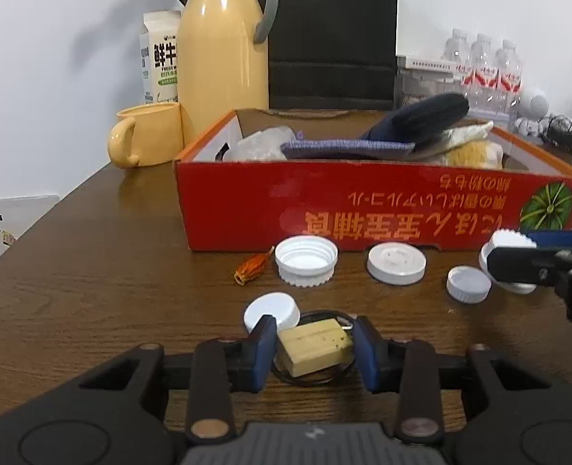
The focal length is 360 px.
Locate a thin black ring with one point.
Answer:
(325, 380)

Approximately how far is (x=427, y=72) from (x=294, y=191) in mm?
458

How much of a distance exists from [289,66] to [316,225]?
0.441 meters

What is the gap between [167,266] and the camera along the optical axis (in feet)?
0.825

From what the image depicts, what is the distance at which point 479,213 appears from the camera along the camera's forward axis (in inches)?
9.38

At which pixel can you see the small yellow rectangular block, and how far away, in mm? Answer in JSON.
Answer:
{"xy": [313, 346], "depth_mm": 152}

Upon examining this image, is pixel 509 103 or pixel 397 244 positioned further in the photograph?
pixel 509 103

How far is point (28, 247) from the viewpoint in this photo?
0.922 feet

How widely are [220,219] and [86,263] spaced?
12.0cm

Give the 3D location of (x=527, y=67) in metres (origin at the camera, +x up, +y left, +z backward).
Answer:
(0.393, -0.555, -0.635)

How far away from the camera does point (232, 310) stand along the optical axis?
0.209 meters

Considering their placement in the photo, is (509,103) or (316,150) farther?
(509,103)

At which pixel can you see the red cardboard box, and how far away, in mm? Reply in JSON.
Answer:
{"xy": [381, 208], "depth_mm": 239}

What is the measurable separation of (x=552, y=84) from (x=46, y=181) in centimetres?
132.7

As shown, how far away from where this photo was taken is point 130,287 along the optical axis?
23.0cm

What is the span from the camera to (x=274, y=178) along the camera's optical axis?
0.758ft

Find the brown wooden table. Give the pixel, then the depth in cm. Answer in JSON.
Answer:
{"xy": [78, 279], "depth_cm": 23.7}

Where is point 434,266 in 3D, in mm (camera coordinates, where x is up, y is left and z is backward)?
(-25, -106, -240)

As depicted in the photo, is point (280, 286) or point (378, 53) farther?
point (378, 53)

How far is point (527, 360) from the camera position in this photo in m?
0.157

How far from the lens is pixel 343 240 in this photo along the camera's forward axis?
0.834 feet
